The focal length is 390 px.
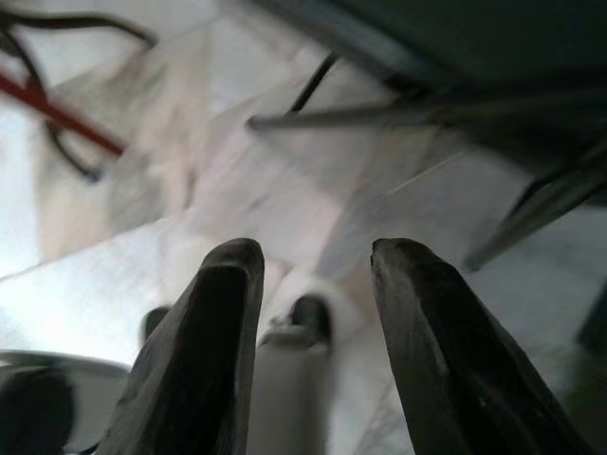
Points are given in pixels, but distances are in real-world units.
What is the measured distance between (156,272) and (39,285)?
223mm

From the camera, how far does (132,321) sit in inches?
26.04

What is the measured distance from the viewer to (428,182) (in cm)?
63.9

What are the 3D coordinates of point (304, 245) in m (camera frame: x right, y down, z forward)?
(0.003, 0.035, 0.651)

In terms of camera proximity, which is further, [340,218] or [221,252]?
[340,218]

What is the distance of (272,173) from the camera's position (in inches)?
26.24

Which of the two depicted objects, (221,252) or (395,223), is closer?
(221,252)

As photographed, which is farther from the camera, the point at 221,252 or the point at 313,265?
the point at 313,265

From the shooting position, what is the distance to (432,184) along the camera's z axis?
2.092 feet

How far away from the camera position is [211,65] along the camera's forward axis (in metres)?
0.694

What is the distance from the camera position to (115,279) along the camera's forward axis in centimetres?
67.2

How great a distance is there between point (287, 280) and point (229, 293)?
23.09 inches

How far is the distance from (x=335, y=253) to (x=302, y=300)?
0.317 ft

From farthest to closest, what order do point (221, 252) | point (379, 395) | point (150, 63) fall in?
point (150, 63) > point (379, 395) > point (221, 252)

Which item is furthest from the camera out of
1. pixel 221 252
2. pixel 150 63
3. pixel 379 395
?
pixel 150 63

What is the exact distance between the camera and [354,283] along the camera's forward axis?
2.091 feet

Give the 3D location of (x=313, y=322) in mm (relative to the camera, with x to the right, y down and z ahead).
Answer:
(16, 157, 610)

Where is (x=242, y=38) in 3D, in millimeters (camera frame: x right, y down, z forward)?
(-111, -339, 693)

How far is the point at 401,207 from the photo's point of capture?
640 millimetres

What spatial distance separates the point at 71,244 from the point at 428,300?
0.761 m

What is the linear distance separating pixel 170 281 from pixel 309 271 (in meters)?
0.243

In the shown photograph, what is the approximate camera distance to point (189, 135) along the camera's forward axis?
68.6 centimetres

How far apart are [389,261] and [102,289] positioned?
0.701 metres
